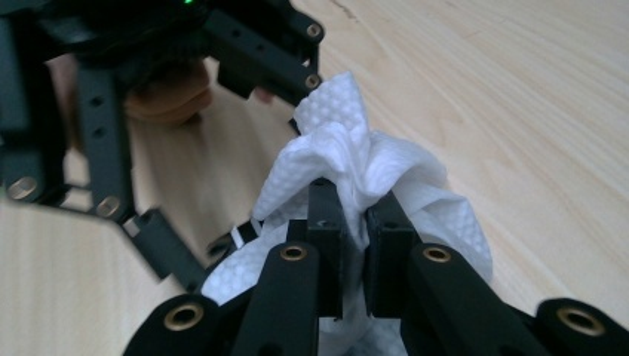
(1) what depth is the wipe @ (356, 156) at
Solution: 9.4 cm
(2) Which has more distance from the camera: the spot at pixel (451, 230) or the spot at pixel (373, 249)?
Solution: the spot at pixel (451, 230)
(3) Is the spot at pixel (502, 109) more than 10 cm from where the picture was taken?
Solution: yep
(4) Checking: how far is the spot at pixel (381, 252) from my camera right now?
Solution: 7.2 cm
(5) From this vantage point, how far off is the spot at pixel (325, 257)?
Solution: 7.2 cm
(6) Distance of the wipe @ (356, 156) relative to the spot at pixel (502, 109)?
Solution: 15.1 cm
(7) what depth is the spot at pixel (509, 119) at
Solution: 19.2 cm
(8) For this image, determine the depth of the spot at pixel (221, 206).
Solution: 16.8 cm
